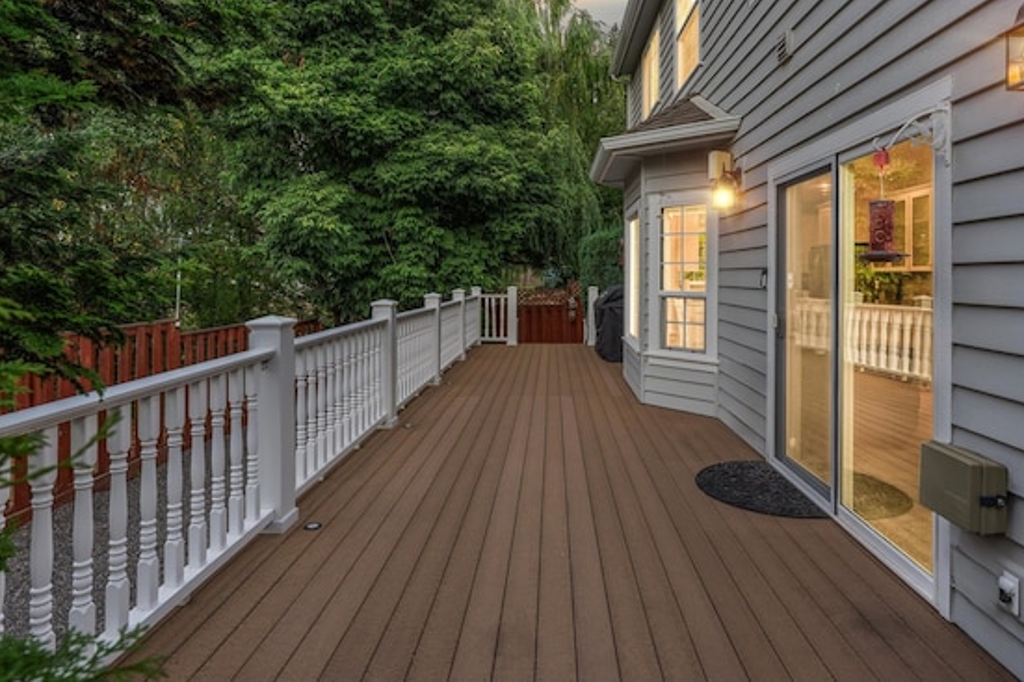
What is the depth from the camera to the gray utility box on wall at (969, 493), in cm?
207.2
